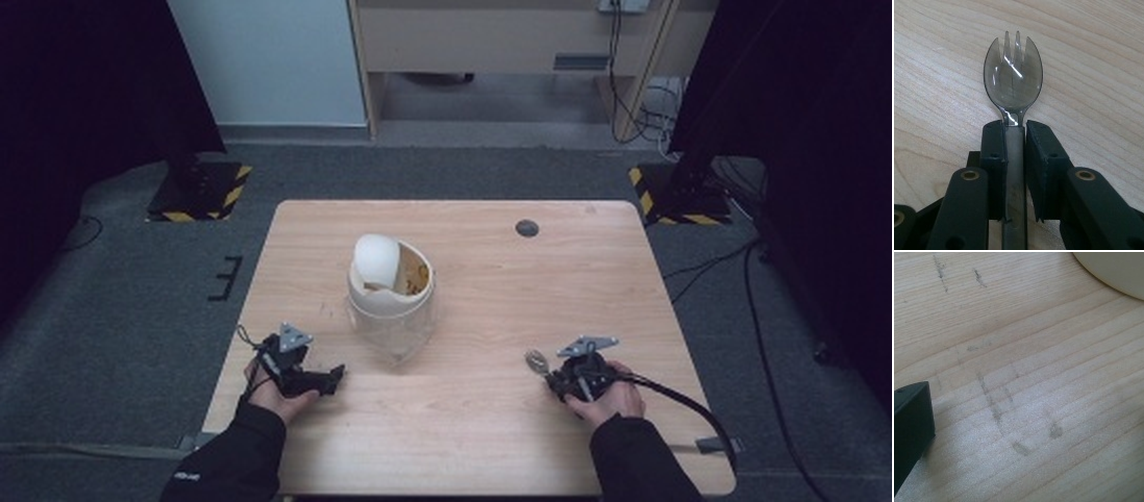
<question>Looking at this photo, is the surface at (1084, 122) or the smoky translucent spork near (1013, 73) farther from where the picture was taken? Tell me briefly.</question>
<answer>That would be the surface at (1084, 122).</answer>
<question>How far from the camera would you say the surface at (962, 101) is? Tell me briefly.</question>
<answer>That's 12.0 centimetres.</answer>
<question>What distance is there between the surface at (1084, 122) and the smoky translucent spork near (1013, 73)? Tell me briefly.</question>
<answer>Looks like 4.9 centimetres.</answer>
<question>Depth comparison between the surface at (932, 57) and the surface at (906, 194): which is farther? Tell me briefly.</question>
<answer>The surface at (932, 57) is more distant.</answer>
